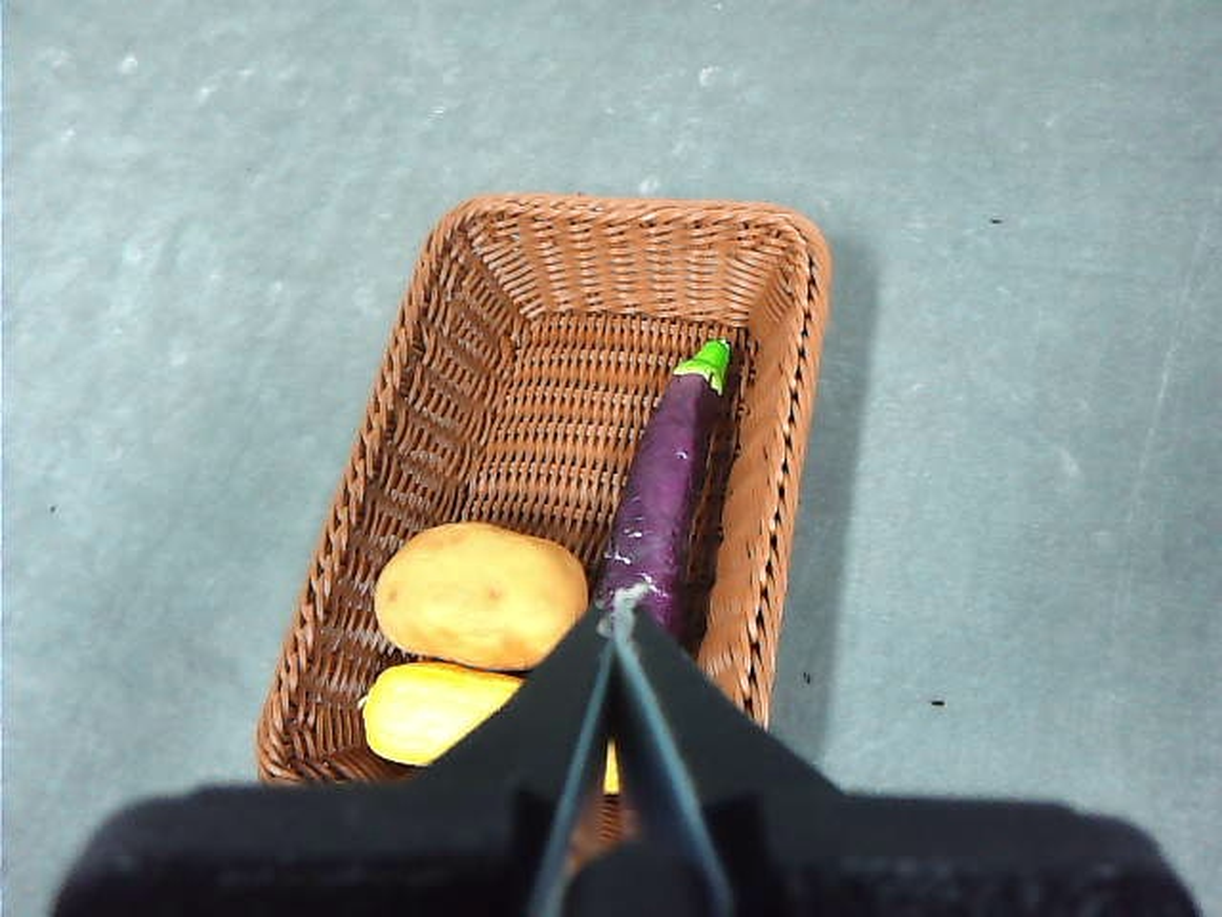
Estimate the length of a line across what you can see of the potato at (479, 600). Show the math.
True size ≈ 5.4 cm
Edges: (466, 663), (496, 527)
Size in pixels = sqrt((496 - 466)^2 + (663 - 527)^2) = 139 px
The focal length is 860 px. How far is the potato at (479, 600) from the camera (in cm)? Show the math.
Distance = focal length * true size / size in pixels = 860 * 5.4 / 139 = 33.4 cm
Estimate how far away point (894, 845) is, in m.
0.054
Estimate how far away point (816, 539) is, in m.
0.390
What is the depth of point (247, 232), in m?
0.519
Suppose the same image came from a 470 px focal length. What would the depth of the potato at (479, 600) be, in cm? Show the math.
Distance = focal length * true size / size in pixels = 470 * 5.4 / 139 = 18.3 cm
